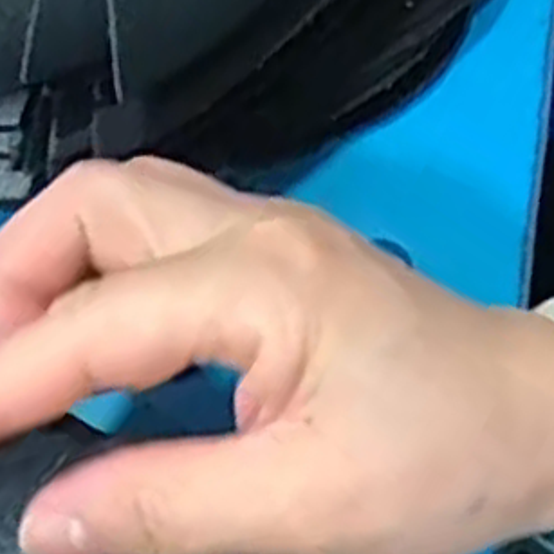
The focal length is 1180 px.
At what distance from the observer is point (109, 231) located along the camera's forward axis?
0.791 ft

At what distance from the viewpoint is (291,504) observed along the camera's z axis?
0.222 meters

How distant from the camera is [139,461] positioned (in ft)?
0.767

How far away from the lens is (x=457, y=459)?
0.220 meters

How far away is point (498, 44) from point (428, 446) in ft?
0.624

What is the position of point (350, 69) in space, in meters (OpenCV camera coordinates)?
(0.021, -0.060, 0.337)

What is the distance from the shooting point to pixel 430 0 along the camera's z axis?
35.2cm

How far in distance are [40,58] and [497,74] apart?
15.0 centimetres

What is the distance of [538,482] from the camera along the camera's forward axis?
22.9 centimetres

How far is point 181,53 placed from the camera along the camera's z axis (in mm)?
298

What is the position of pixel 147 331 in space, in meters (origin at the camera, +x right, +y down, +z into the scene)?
(-0.024, 0.010, 0.219)

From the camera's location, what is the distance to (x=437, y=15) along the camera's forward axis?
0.356 m

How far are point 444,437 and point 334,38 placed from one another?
0.481 ft

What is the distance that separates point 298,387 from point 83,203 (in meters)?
0.059

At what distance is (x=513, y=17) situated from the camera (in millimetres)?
374

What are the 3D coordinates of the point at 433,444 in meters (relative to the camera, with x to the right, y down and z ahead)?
(0.029, 0.031, 0.219)
